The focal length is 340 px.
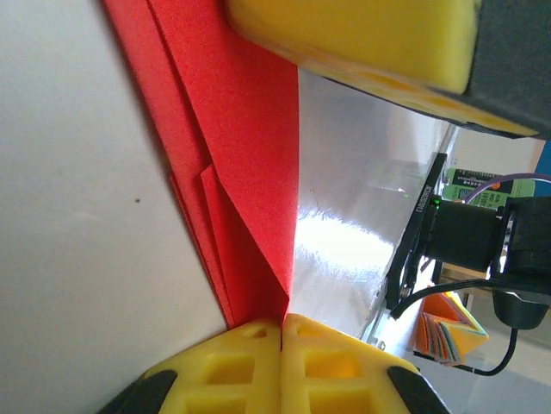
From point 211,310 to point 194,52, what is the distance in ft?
0.18

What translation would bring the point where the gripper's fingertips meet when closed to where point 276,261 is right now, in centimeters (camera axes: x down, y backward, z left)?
(-2.1, 0.8, 0.1)

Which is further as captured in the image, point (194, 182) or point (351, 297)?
point (351, 297)

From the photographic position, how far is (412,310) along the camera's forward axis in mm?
517

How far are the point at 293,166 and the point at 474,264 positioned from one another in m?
0.29

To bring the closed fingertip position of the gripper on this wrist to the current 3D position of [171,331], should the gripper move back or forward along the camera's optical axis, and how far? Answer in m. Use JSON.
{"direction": "back", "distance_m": 0.026}

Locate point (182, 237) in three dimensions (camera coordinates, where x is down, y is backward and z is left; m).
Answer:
(0.006, -0.065, 0.018)

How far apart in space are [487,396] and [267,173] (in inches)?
89.31

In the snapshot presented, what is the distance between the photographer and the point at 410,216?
1.014 feet

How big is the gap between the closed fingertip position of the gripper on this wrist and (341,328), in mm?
101

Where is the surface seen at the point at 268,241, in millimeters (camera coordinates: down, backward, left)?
(8, -82, 2)

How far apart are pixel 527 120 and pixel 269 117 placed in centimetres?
4.6

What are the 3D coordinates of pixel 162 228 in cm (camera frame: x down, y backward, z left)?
(0.4, -6.0, 2.0)

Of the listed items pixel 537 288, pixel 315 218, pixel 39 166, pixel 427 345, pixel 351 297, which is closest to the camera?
pixel 39 166

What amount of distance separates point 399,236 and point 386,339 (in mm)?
125

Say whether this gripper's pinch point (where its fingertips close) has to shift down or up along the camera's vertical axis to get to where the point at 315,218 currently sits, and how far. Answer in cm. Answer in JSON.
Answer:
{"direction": "up", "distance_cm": 3.1}

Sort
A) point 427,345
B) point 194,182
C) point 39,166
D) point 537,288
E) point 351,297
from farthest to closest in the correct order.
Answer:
point 427,345 → point 537,288 → point 351,297 → point 194,182 → point 39,166

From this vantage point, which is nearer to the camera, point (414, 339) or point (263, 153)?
point (263, 153)

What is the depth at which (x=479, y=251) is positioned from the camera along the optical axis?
0.994 feet

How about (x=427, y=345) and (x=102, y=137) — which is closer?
(x=102, y=137)

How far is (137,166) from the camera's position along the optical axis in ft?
0.17

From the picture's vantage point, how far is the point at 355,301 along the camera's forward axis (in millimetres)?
200

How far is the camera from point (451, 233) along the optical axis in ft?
1.04

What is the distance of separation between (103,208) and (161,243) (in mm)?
14

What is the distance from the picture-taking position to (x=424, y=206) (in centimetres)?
32.9

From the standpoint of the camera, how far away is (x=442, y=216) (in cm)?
32.7

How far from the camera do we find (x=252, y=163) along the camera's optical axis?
0.07 m
